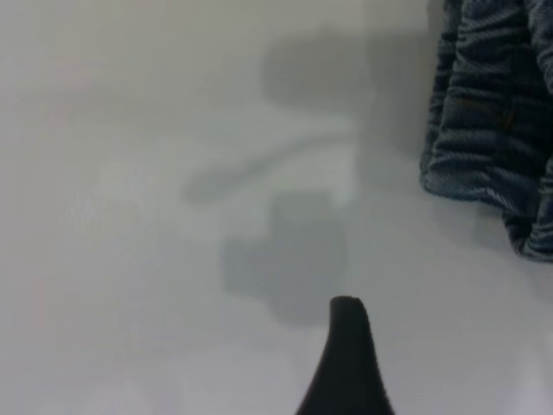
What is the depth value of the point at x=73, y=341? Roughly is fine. 192 millimetres.
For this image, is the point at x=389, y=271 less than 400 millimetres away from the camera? Yes.
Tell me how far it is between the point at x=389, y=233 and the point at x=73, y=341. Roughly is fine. 118 millimetres.
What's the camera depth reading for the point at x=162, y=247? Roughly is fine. 187 millimetres.
